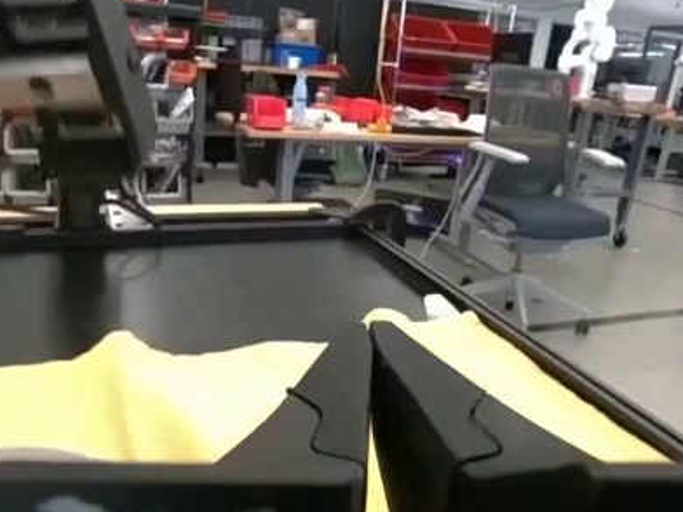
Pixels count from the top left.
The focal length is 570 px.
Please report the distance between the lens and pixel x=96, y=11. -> Its depth is about 13.2 centimetres.
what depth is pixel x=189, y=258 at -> 63.7 centimetres, roughly.
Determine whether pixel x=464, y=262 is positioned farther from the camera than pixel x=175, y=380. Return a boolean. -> true
